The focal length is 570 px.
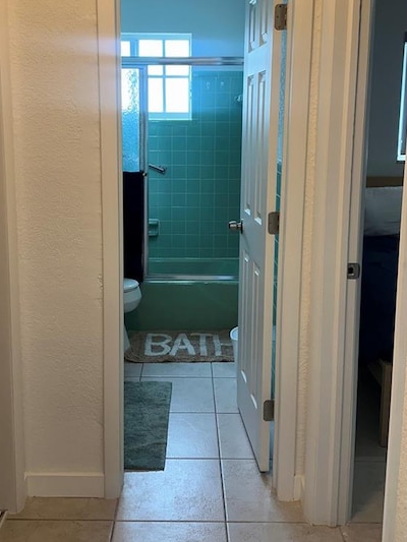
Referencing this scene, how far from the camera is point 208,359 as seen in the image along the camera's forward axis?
3581 millimetres

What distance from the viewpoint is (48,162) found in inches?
78.3

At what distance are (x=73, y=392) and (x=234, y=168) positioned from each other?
8.67 feet

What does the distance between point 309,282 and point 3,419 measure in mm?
1222

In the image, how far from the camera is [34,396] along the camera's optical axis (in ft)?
7.27

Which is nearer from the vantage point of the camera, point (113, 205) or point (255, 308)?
point (113, 205)

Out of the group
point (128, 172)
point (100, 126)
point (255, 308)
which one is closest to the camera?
point (100, 126)

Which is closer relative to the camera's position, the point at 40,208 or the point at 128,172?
the point at 40,208

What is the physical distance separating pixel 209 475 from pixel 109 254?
105cm

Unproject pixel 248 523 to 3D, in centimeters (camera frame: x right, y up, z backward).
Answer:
(16, -91, -218)

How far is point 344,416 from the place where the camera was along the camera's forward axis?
2088mm

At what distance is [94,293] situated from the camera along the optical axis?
2.12 metres

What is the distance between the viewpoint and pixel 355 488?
239 cm

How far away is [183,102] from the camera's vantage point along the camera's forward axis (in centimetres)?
431

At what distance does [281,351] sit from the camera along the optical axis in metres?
2.17

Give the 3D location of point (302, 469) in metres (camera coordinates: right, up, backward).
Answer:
(0.38, -0.76, -2.29)

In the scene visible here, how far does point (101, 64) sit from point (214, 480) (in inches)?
66.9

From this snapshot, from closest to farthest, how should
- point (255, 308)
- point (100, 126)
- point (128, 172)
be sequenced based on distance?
point (100, 126)
point (255, 308)
point (128, 172)

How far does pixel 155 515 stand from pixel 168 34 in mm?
3274

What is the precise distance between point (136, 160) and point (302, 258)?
2420 mm

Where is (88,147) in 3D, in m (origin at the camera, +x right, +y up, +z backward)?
(-0.41, 0.44, -1.98)

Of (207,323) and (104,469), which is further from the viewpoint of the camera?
(207,323)

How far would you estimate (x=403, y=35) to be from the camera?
3.55m
